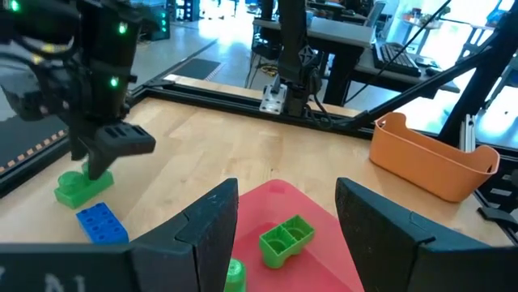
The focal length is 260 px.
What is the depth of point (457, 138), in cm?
57.2
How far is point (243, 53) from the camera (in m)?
4.34
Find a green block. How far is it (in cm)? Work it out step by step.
Location: (81, 188)
Edge pixels: (73, 170), (92, 198)
Apparent span = √((92 - 73)² + (198 - 170)²) = 34 px
Physical span ≈ 4.3 cm
Depth = focal length × physical span / apparent span = 260 × 4.3 / 34 = 32.9 cm
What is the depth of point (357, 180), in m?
0.48
